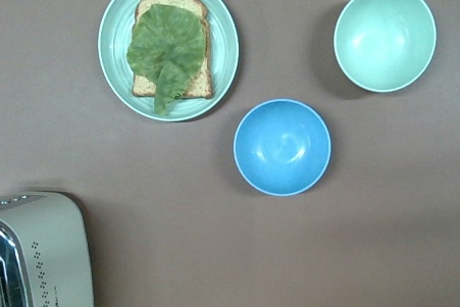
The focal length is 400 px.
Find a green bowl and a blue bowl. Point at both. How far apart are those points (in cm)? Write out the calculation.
Green bowl: at (386, 34), depth: about 55.8 cm
Blue bowl: at (282, 142), depth: about 58.8 cm
Offset across the image: about 20.9 cm
Depth offset = 58.8 - 55.8 = 3.0 cm
Straight-line distance = sqrt(offset across the image^2 + depth offset^2) = sqrt(20.9^2 + 3.0^2) = 21.1 cm
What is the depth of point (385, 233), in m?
0.629
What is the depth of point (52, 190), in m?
0.622
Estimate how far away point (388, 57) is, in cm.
56.4
